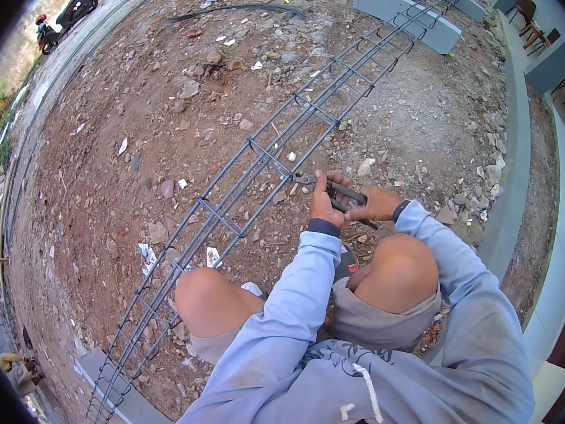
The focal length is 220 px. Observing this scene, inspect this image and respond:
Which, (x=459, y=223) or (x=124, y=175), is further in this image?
(x=124, y=175)

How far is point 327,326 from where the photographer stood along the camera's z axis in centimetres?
45.1

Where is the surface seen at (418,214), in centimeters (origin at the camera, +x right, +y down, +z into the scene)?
(23.4, 0.5, 32.3)

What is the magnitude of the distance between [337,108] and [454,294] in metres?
0.671

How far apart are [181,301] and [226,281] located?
0.264 ft

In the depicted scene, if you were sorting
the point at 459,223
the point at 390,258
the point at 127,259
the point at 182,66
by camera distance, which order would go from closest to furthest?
the point at 390,258, the point at 459,223, the point at 127,259, the point at 182,66

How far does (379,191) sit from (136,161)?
2.804ft

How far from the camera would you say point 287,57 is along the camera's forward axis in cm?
72.9

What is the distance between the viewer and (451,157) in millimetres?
629

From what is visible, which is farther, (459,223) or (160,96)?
(160,96)

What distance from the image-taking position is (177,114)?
2.407 feet

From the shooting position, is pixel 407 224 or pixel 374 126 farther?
pixel 374 126

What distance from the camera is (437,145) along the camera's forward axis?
0.632 meters

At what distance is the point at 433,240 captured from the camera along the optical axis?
292mm

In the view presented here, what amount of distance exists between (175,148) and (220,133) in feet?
0.586

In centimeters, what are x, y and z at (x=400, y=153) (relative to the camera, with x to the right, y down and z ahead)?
(40.2, -20.1, 65.2)

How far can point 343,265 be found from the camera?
0.595 meters

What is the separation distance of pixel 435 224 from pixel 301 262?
0.244 m

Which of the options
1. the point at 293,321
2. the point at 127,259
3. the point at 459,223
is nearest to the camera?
the point at 293,321

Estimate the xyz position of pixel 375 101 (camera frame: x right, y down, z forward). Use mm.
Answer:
(334, -408, 673)

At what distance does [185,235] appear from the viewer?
2.227ft

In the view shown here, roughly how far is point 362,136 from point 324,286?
54.2cm

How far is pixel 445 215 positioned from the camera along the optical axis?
61.4 cm
